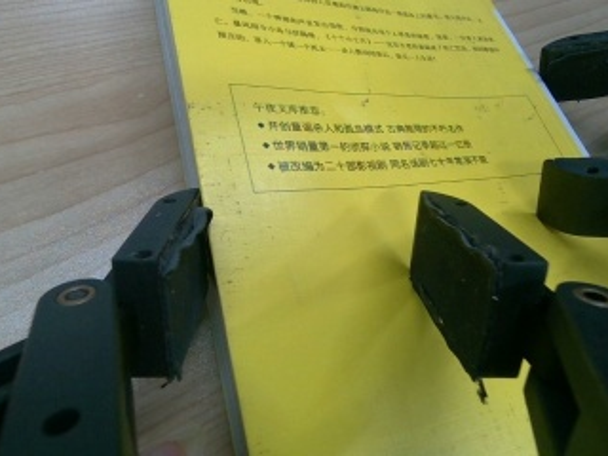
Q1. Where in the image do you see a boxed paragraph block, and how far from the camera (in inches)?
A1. (x=363, y=137), 4.9 inches

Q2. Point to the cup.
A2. not found

